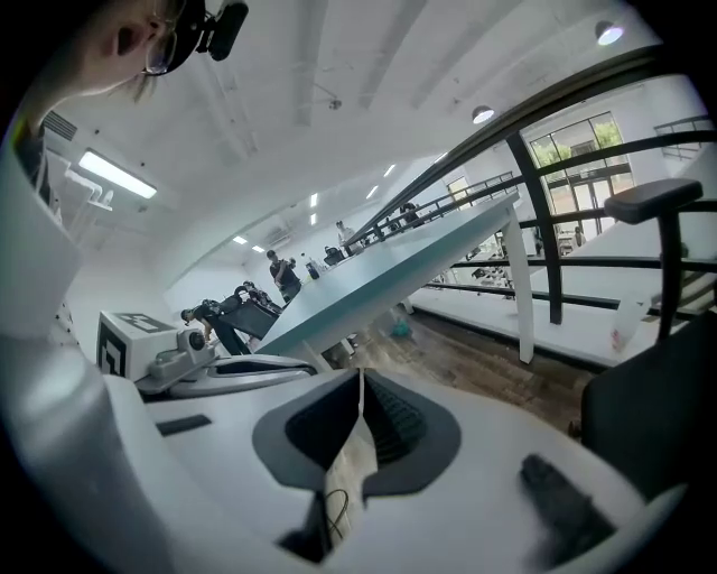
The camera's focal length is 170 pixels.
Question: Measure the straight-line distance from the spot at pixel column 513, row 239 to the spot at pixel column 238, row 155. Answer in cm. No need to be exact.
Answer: 381 cm.

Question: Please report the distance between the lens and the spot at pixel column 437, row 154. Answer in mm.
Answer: 3545 mm.

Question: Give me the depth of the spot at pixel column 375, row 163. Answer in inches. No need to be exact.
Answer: 124 in.

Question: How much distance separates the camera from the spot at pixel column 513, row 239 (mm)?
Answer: 442 mm.

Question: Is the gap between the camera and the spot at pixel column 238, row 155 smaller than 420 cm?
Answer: Yes.

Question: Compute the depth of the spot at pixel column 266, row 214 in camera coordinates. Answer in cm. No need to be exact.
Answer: 260 cm.

